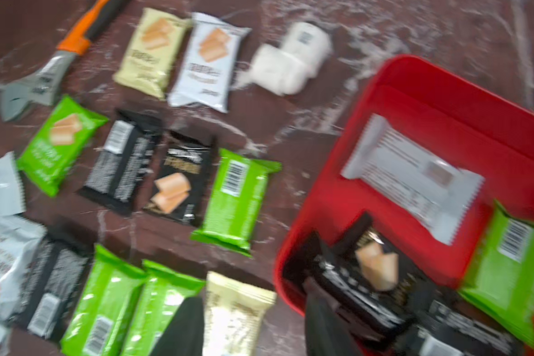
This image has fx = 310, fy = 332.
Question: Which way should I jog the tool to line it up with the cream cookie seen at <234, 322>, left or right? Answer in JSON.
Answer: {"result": "left"}

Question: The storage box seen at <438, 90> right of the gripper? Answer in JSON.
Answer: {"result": true}

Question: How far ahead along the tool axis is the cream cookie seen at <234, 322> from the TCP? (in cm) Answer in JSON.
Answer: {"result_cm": 9.0}

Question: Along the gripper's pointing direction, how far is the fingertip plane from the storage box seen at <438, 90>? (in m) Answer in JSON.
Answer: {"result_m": 0.165}

